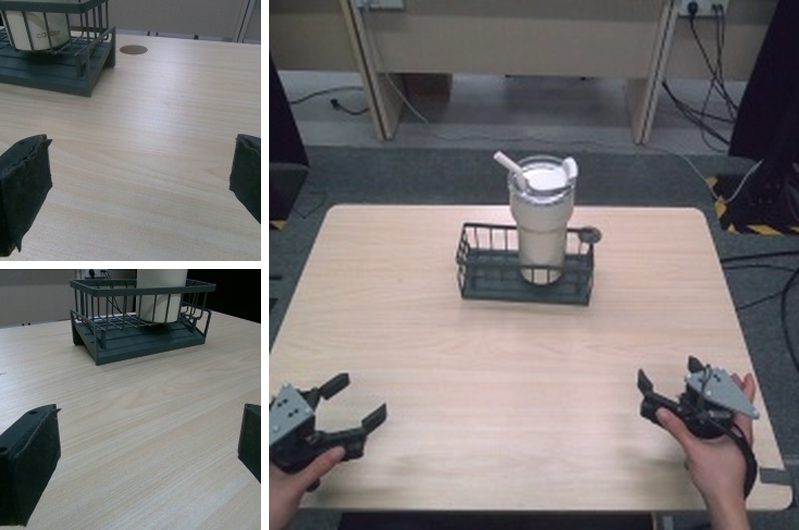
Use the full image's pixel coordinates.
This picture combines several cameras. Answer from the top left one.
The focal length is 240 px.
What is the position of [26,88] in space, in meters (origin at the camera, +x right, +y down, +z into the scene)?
(-0.139, -0.056, 0.309)

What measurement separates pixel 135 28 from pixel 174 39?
4.440 feet

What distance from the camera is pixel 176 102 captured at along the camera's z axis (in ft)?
0.947

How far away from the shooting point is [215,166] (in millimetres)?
208

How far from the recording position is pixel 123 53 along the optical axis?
1.343ft

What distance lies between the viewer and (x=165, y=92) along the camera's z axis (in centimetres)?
30.7

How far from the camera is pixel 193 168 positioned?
0.679 ft

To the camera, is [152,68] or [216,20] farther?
[216,20]

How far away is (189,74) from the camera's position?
1.146 feet

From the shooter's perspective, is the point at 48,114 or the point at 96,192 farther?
the point at 48,114

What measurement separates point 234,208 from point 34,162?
157 mm

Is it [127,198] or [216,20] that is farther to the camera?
[216,20]

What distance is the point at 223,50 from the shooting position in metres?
0.427

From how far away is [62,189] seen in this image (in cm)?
18.4

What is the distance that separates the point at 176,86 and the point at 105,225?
21.5 centimetres

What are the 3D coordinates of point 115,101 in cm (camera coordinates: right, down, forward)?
(-1.8, -3.5, 28.7)

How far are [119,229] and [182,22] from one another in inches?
66.14

